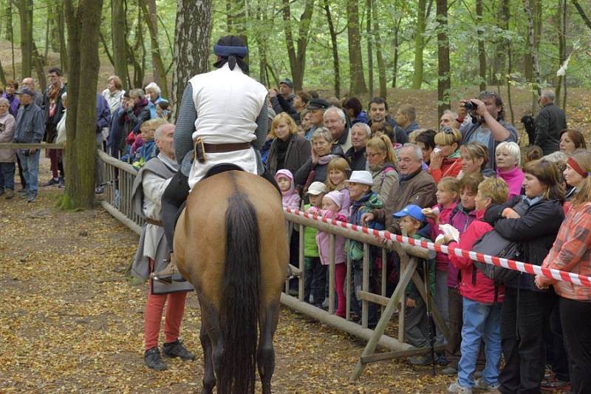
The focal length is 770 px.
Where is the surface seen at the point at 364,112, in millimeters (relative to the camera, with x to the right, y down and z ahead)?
(1032, -1259, 11453)

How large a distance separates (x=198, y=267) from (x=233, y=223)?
1.57 feet

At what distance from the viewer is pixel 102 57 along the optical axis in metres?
42.3

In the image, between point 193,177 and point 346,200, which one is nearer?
point 193,177

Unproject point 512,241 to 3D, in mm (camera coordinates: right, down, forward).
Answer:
(1645, 336, 5812)

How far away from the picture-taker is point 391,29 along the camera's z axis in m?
22.4

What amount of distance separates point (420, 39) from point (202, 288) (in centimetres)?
1883

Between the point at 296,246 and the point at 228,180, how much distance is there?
3.66 meters

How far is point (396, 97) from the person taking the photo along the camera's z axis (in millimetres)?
25469

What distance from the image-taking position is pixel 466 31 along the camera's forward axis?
14352 mm

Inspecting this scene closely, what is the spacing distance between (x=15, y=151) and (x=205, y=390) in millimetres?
11626

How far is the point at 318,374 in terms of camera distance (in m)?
6.79

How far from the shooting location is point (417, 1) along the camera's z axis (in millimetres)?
24078

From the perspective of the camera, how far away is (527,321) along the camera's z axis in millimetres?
5789

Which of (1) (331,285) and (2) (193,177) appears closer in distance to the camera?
(2) (193,177)

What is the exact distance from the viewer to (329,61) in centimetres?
3528

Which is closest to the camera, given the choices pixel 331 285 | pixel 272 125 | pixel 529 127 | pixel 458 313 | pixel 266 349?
pixel 266 349

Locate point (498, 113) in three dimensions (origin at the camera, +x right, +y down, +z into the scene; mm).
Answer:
(2287, -941, 8641)

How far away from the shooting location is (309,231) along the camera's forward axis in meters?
8.34

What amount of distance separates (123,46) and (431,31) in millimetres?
11215

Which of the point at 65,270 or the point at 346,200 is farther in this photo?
the point at 65,270

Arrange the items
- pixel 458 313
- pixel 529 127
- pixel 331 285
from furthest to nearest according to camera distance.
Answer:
pixel 529 127 > pixel 331 285 > pixel 458 313

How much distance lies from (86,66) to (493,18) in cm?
1049
